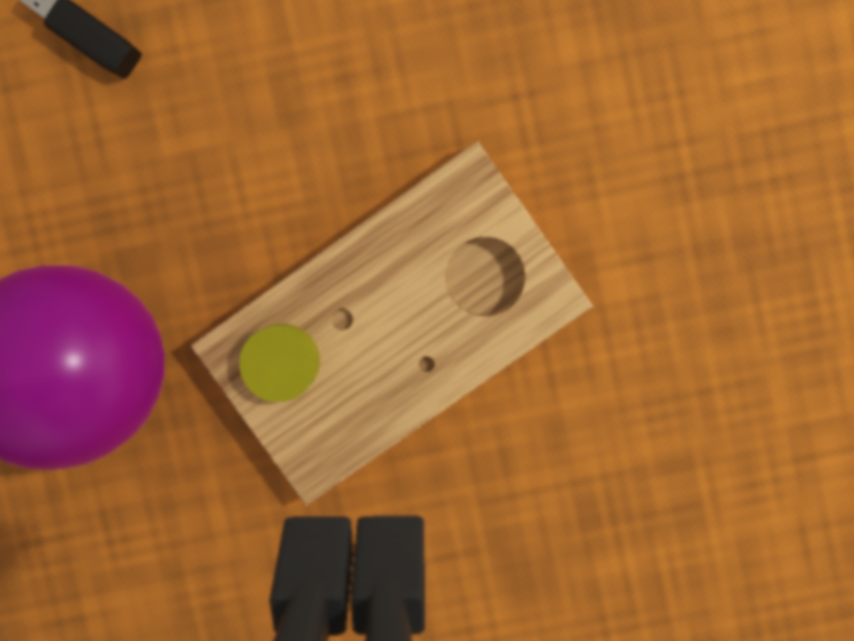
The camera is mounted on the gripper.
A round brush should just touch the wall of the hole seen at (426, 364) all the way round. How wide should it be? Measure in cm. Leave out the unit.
0.6
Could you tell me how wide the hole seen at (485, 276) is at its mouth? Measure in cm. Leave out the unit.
2.8
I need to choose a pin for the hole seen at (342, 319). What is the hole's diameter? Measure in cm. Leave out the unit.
0.8
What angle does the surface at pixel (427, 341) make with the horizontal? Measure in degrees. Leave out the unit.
0
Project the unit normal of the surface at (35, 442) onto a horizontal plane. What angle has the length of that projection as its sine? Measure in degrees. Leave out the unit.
36
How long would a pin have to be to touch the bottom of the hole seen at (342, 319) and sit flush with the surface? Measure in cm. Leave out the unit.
0.4
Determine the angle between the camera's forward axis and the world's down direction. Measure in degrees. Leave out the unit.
6
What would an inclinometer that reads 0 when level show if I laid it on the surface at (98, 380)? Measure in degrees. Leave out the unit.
47
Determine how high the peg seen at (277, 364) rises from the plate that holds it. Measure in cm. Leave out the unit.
0.9
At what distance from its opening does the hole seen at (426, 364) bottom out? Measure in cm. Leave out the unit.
0.4
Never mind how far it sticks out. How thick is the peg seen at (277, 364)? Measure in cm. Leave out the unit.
2.6
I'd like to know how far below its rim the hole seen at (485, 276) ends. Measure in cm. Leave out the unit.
1.1
